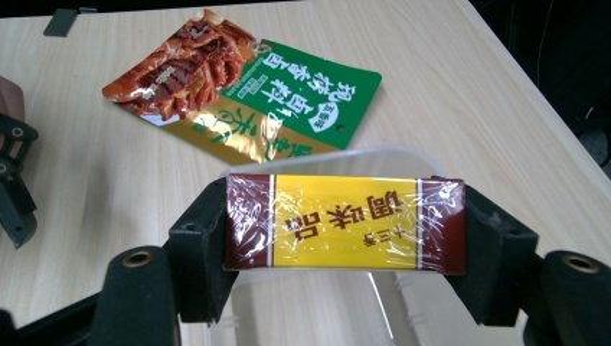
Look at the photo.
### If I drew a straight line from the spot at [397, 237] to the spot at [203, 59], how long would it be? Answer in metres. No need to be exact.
roughly 0.31 m

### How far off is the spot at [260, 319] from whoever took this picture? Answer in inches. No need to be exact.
roughly 8 in

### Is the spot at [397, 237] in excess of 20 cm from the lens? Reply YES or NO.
NO

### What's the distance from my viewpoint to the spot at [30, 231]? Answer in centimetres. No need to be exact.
roughly 19 cm

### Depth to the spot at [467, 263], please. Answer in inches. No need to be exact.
roughly 3 in

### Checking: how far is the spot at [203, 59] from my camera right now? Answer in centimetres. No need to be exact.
roughly 32 cm

